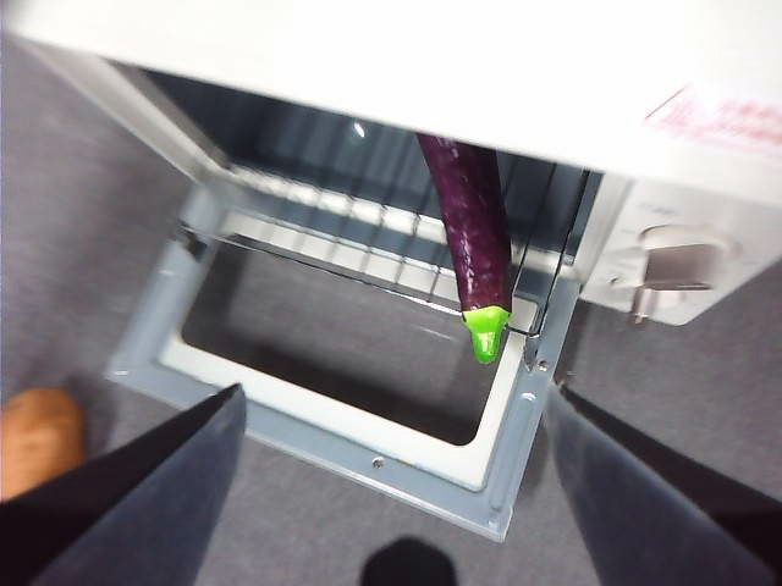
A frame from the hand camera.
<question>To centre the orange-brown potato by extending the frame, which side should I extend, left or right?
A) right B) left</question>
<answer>B)</answer>
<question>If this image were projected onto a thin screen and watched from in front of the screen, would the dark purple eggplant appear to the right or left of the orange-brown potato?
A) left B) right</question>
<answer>B)</answer>
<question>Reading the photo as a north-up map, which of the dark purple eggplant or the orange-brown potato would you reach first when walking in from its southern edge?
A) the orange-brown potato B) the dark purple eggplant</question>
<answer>A)</answer>
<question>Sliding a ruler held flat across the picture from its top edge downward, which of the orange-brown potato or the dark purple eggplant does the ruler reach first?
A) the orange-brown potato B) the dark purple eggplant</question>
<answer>B)</answer>
